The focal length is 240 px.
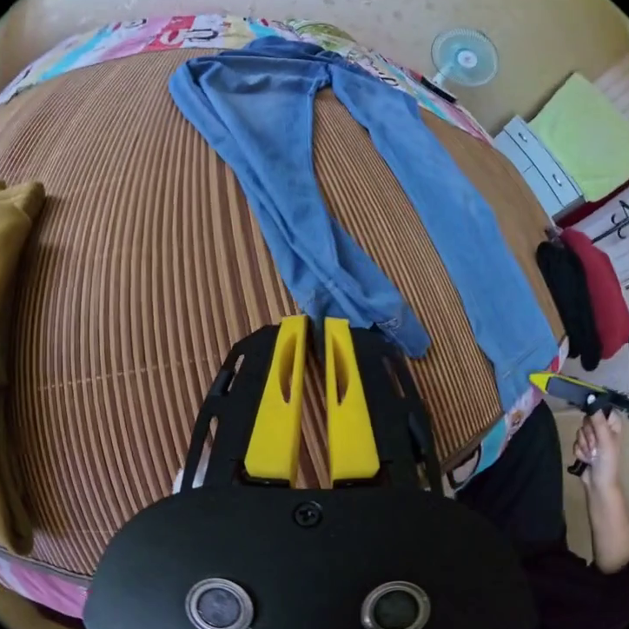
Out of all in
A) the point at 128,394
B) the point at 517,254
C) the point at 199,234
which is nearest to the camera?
the point at 128,394

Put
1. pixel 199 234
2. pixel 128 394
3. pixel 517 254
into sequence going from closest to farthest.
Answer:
pixel 128 394 < pixel 199 234 < pixel 517 254

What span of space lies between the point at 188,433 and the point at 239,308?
0.290 feet

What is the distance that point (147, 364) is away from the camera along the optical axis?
5.21 inches

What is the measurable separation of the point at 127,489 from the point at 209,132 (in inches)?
12.77

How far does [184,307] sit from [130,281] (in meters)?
0.05

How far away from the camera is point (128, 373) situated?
0.415ft

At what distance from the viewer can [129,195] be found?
164mm

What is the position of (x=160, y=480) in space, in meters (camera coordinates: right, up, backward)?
(-0.095, -0.100, -0.110)

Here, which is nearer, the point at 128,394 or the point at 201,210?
the point at 128,394

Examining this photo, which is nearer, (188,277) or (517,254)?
(188,277)

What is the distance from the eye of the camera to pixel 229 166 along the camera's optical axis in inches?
8.11

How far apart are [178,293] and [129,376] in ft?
0.21

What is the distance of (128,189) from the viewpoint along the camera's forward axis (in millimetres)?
165

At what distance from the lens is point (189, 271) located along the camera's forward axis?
6.34 inches

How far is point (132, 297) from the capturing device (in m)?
0.14

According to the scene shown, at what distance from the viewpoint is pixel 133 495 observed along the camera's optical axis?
0.10 meters

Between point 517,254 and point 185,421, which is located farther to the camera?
point 517,254

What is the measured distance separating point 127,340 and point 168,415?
0.184ft

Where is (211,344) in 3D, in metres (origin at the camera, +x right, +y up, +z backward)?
(-0.067, -0.019, -0.150)

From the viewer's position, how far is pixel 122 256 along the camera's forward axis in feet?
0.48

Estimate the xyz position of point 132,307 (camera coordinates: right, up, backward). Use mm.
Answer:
(-124, 6, -140)

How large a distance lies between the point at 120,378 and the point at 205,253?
0.11 m
